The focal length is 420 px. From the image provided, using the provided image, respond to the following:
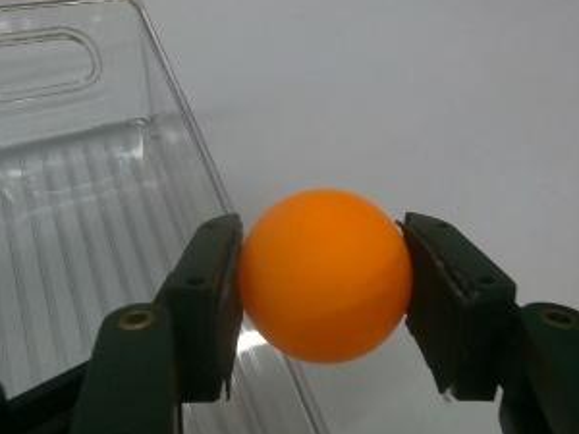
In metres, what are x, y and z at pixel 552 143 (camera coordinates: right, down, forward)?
(0.175, -0.049, 0.280)

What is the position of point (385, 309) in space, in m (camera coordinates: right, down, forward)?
(0.018, 0.018, 0.081)

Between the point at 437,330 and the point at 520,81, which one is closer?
the point at 437,330

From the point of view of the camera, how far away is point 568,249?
239 millimetres

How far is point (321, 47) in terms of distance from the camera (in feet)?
0.934

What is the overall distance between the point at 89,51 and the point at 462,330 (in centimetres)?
18.9

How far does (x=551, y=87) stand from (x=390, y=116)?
0.455ft

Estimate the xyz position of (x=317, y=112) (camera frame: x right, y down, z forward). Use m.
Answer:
(0.017, -0.063, 0.256)

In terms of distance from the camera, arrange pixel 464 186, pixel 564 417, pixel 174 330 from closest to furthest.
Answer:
pixel 564 417 < pixel 174 330 < pixel 464 186

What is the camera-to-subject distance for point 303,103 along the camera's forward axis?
258mm

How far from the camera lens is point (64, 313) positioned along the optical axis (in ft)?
0.574

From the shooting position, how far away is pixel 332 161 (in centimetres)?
24.0

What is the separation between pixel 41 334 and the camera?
16.9 cm

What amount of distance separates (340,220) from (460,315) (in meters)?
0.026

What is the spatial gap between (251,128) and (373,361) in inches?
5.54

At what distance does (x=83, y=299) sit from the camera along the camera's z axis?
0.179 m

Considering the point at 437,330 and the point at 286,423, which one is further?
the point at 286,423

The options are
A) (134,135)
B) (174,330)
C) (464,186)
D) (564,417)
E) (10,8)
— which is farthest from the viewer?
(464,186)

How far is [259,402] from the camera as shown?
171 millimetres

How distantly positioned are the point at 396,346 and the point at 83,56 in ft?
0.643

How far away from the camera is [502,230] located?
0.238 meters

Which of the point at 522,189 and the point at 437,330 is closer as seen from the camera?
the point at 437,330

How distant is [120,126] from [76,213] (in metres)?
0.055
